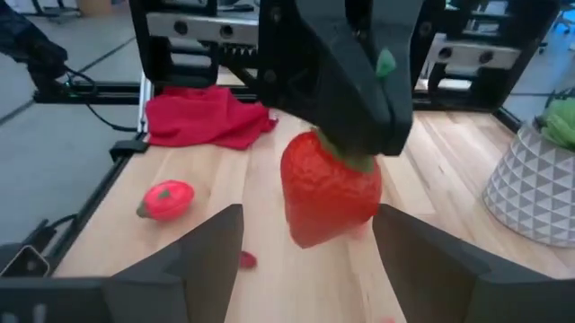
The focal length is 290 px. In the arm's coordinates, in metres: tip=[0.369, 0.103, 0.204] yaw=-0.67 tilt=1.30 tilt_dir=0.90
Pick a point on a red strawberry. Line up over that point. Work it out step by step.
Red strawberry: at (330, 187)
Going straight down, the gripper lands at: (313, 212)
Gap right in the image ≈ 0.005 m
Gap up in the image ≈ -0.005 m, after correcting for the viewing angle (in raw pixels, the point is above the landing spot)
Image right, in the arm's axes = (cos(yaw), sin(yaw)) = (cos(-0.67), sin(-0.67)) = (0.784, -0.621)
Image up, in the arm's axes = (-sin(yaw), cos(yaw)) = (0.621, 0.784)
Move = gap right · image right + gap up · image up = 0.005 · (0.784, -0.621) + (-0.005) · (0.621, 0.784) = (0.001, -0.007) m
Target = tip + move = (0.369, 0.103) + (0.001, -0.007) = (0.370, 0.096) m
Distance to move = √(0.001² + (-0.007)²) = 0.007 m
Already lined up (within 0.02 m)? 0.007 < 0.02, so yes
